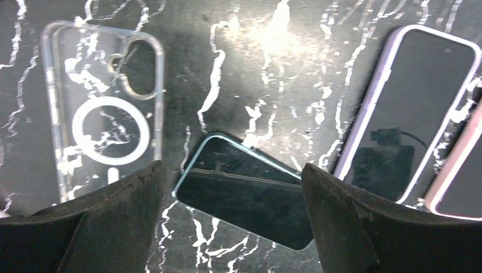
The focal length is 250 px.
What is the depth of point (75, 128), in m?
0.186
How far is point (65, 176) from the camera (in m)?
0.199
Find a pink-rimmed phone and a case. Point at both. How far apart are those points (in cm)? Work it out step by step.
Pink-rimmed phone: pixel (454, 193), depth: about 23.7 cm
Case: pixel (106, 118), depth: about 18.6 cm
Gap in the image plane: about 32.0 cm
Depth gap = 23.7 - 18.6 = 5.1 cm
Total distance = sqrt(gap in the image plane^2 + depth gap^2) = sqrt(32.0^2 + 5.1^2) = 32.4 cm
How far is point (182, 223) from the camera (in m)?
0.228
